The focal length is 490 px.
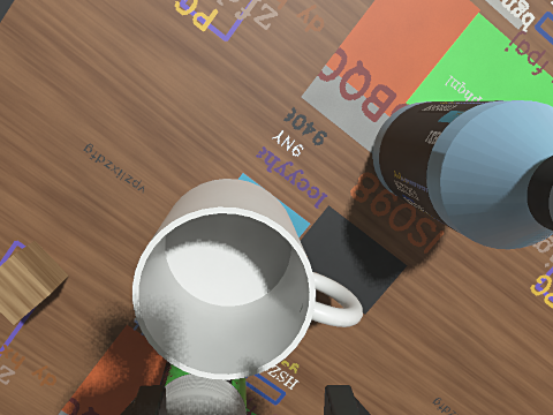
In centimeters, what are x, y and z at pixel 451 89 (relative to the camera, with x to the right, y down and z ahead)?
(11.0, -7.5, 32.0)

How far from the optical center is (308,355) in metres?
0.351

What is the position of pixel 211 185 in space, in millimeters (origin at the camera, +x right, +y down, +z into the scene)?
(-40, -14, 302)

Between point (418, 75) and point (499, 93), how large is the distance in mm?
53

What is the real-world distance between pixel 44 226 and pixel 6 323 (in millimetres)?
76

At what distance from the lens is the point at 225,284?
331 mm

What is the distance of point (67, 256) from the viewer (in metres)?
0.324

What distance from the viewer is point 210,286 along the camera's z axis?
1.086ft

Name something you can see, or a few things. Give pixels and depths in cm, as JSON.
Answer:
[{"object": "cube", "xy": [22, 281], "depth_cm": 29.2}, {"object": "bottle", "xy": [498, 171], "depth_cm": 19.6}, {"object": "mug", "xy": [230, 284], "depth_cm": 33.2}]

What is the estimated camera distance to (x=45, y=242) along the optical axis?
32.1 cm

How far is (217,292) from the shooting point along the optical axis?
33.2 centimetres

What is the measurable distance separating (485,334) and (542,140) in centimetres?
20.6

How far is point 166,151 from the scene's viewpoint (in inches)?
12.38

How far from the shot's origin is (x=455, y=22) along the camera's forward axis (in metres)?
0.312

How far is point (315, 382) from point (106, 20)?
279 mm
